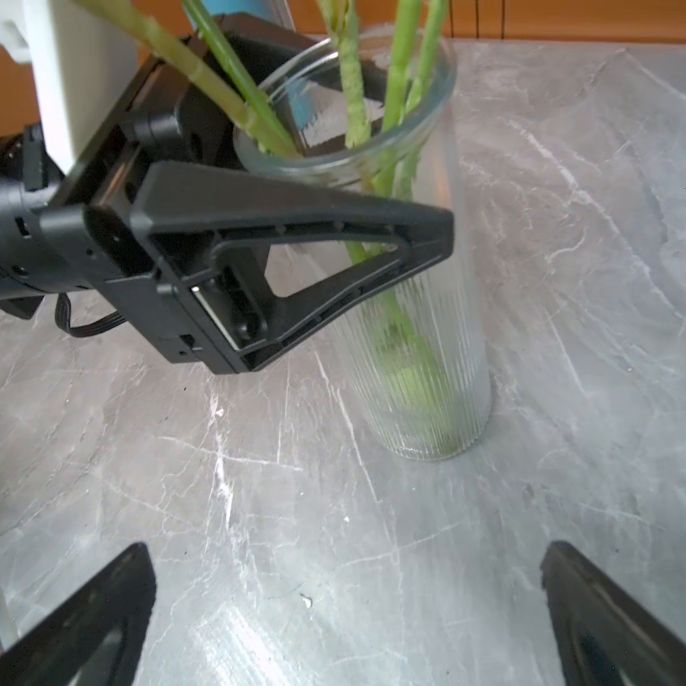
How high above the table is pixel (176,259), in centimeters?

20.1

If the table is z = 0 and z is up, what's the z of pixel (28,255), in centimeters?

19.6

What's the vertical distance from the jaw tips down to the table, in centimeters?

15.7

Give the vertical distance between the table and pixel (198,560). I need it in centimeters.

0.0

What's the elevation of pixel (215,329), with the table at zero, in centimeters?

17.7

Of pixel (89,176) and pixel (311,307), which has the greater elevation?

pixel (89,176)

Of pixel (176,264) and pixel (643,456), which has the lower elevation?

pixel (643,456)

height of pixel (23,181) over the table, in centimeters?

21.2

